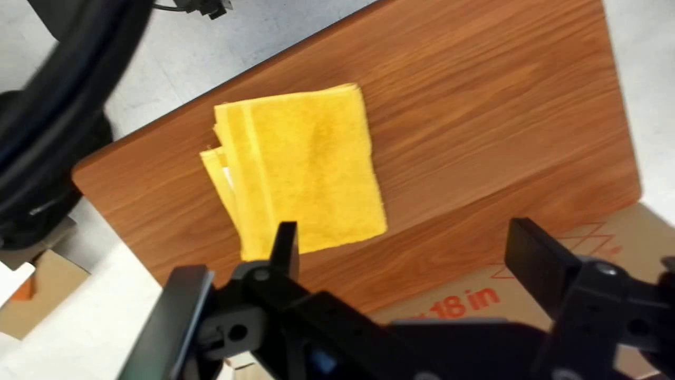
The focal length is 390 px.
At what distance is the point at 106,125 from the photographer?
119.0cm

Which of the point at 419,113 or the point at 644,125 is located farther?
the point at 644,125

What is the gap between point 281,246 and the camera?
0.436ft

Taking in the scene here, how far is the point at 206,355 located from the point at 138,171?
0.39 meters

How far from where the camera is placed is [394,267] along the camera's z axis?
508 millimetres

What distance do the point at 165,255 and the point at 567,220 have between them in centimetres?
50.3

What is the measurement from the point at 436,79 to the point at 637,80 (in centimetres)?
102.8

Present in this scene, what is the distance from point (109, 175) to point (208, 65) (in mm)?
812

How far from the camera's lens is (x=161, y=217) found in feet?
1.52

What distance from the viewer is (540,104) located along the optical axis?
0.42 metres

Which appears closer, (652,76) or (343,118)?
(343,118)

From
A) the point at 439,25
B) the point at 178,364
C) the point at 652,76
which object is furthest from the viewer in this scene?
the point at 652,76

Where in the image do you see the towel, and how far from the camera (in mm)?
[311,169], 410 mm

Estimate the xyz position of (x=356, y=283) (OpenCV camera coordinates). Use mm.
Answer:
(23, 122, 516)

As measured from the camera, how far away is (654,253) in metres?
0.43

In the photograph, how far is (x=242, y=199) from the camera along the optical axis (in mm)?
415

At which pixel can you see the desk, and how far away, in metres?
(474, 116), 0.424 metres

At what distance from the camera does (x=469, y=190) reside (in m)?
0.46

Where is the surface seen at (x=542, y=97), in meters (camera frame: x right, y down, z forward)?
(0.218, -0.101, 0.415)
